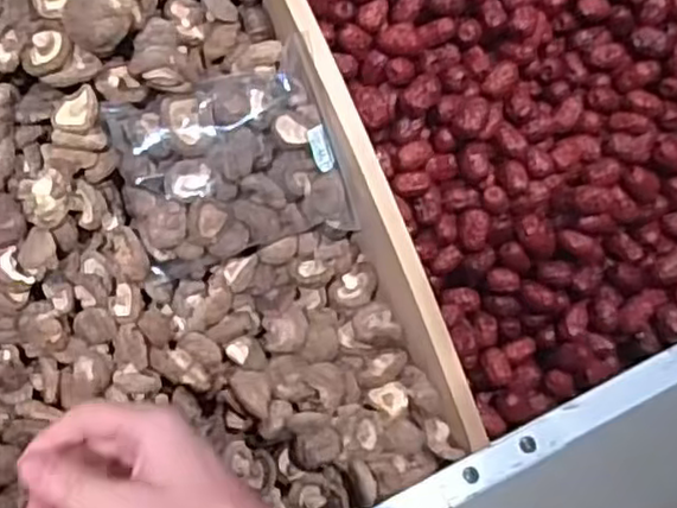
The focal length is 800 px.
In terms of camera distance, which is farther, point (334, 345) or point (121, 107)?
point (334, 345)

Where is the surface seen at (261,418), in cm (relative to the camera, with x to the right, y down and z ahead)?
(-5.5, 11.5, 55.8)

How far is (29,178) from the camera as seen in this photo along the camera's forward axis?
507mm

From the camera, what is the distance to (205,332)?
592 mm

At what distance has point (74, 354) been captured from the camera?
55.5cm

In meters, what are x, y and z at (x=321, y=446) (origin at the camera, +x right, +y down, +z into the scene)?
(-0.014, 0.145, 0.606)

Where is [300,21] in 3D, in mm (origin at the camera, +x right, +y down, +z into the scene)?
(-27, -163, 557)

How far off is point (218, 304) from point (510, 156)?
0.248 m

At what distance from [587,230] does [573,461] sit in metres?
1.088

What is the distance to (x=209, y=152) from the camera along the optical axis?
1.751 ft

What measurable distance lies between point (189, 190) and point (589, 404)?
0.346m

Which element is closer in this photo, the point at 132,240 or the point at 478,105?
the point at 132,240

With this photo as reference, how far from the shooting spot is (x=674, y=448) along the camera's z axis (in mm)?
1660

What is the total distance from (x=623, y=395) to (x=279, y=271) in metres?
0.275

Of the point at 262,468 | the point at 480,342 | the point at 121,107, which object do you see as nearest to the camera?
the point at 121,107

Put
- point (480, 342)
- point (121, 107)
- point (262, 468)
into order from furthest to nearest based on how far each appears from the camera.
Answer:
point (480, 342)
point (262, 468)
point (121, 107)

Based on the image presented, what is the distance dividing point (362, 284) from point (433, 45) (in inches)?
7.57

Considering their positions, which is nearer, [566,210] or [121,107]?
[121,107]

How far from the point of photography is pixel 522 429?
641 mm

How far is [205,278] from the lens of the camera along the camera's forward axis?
0.587m

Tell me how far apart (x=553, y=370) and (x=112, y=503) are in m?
0.412

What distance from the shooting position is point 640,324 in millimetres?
672

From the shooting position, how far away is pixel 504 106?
2.101 feet
